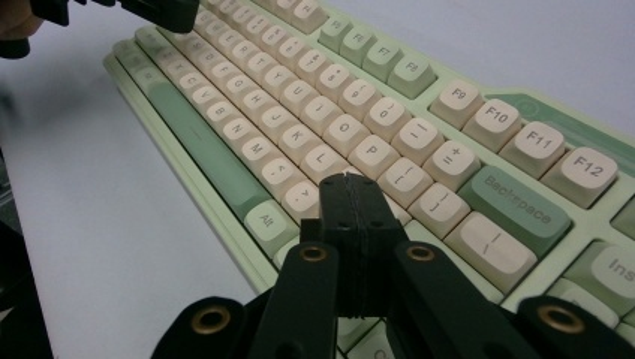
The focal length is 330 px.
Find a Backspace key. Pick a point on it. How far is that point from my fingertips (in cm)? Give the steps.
Where the fingertips would meet: at (342, 198), depth ≈ 11.2 cm
Backspace key: at (517, 202), depth ≈ 12.0 cm
Forward = object depth - fingertip depth = 12.0 - 11.2 = 0.8 cm
Right of the fingertips ≈ 6.6 cm
Down from the fingertips ≈ 0.2 cm
Distance = √(forward² + right² + down²) = √(0.8² + 6.6² + 0.2²) = 6.7 cm
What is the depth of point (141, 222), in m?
0.187
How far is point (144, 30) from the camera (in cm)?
24.3
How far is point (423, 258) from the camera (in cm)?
6.6
